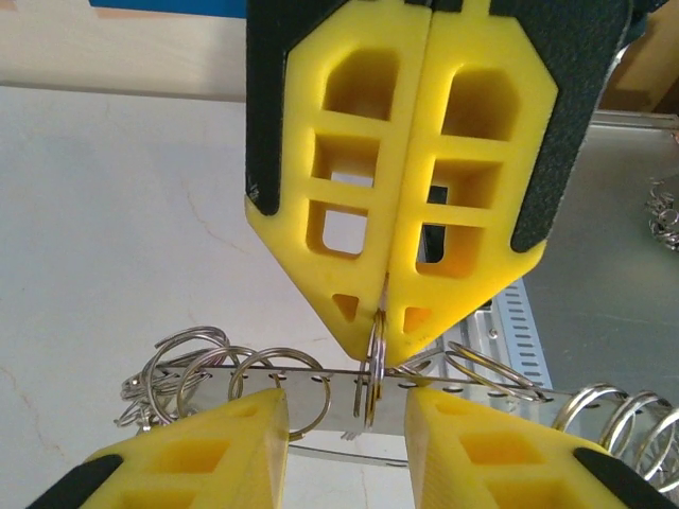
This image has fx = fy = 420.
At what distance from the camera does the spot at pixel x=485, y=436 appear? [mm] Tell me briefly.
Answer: About 71 millimetres from the camera.
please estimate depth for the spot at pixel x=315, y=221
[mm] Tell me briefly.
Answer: It's roughly 74 millimetres from the lens.
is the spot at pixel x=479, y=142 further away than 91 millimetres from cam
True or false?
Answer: false
